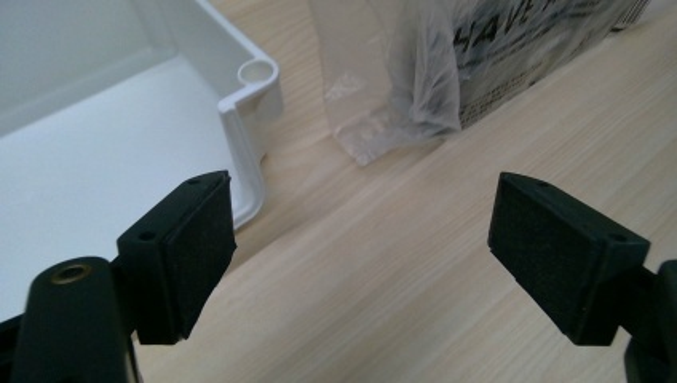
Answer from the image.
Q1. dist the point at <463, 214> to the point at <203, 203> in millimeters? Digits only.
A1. 166

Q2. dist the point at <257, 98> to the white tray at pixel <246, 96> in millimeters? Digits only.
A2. 6

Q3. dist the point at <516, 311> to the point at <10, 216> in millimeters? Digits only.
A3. 304

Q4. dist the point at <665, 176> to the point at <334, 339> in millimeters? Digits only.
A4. 230

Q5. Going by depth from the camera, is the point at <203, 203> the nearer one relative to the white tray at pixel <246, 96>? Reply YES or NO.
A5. YES

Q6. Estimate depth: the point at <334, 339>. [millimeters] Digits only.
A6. 176

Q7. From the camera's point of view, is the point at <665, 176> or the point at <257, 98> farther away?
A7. point at <665, 176>

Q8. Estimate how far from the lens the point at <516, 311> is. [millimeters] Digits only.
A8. 180

